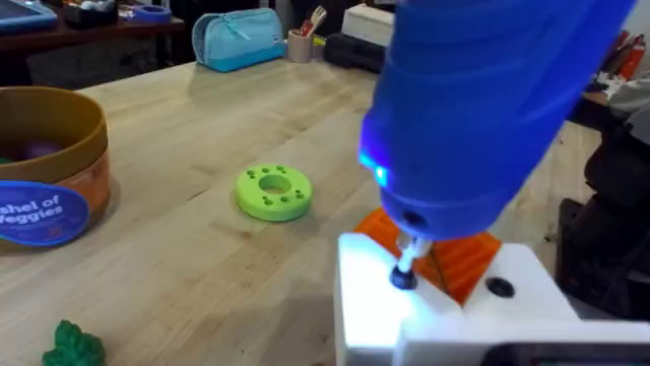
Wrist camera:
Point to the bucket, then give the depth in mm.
(46, 168), 283 mm

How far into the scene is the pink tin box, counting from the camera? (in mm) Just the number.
not in the image

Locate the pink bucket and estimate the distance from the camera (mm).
pink bucket not found

